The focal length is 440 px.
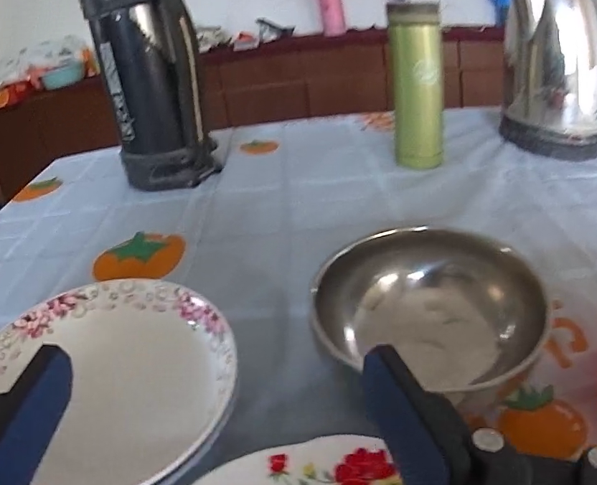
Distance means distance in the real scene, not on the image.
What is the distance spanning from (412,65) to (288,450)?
40.2 cm

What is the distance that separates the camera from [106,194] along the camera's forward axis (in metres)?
0.527

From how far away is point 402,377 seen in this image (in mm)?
102

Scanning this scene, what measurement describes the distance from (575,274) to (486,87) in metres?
2.090

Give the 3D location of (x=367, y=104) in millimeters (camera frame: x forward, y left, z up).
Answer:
(2141, -368, 689)

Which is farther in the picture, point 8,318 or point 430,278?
point 8,318

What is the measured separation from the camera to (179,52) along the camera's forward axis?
0.432 metres

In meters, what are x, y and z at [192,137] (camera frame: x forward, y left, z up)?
(0.488, 0.120, 0.122)

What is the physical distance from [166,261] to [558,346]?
318 millimetres

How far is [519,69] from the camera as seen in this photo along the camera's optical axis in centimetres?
49.4

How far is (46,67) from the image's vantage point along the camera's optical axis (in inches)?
84.13

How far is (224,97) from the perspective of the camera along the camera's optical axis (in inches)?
83.75

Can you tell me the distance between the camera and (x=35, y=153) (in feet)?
7.328

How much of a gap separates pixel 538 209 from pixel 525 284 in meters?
0.210

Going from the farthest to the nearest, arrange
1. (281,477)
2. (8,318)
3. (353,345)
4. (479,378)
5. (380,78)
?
(380,78) > (8,318) > (353,345) > (479,378) > (281,477)

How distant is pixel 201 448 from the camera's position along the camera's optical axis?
0.577ft

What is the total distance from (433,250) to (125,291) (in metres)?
0.203

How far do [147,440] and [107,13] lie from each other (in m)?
0.428

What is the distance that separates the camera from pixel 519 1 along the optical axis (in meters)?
0.428

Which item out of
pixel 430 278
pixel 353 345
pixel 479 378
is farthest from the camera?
pixel 430 278

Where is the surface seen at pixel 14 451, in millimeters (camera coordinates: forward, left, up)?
(69, 56, -44)

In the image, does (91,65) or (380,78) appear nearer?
(380,78)

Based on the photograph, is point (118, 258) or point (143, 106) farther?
point (143, 106)
